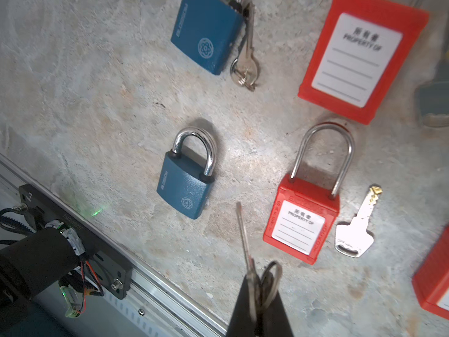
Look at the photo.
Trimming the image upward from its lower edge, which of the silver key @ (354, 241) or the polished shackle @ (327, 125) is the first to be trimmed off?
the silver key

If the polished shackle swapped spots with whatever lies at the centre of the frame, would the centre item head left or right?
right

